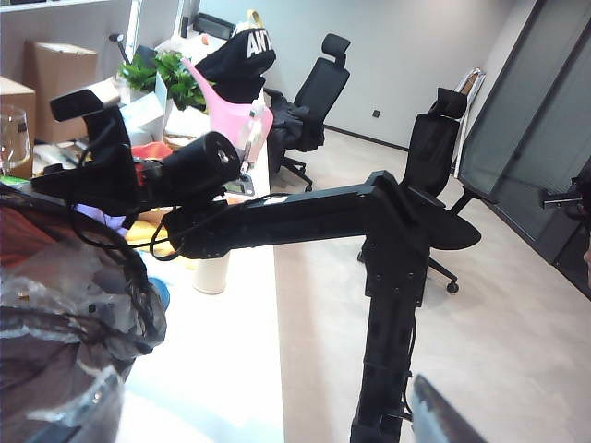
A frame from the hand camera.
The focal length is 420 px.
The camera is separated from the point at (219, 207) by 47 cm.
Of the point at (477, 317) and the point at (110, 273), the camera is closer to the point at (110, 273).
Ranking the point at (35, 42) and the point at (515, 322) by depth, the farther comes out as the point at (515, 322).
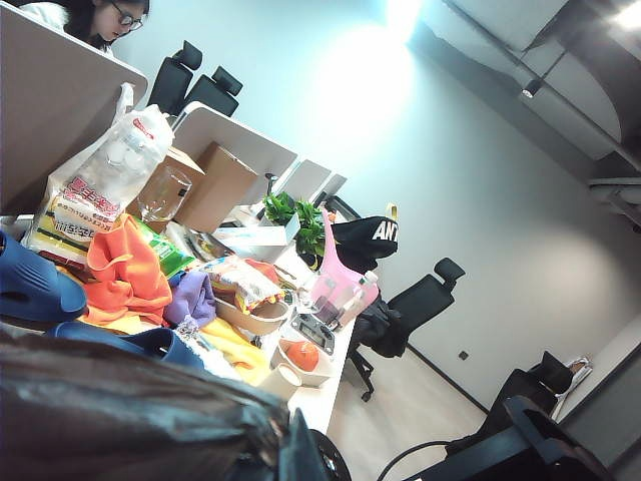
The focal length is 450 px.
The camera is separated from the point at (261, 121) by 503 cm.
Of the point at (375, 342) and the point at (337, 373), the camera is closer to the point at (337, 373).
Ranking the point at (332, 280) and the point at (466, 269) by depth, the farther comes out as the point at (466, 269).
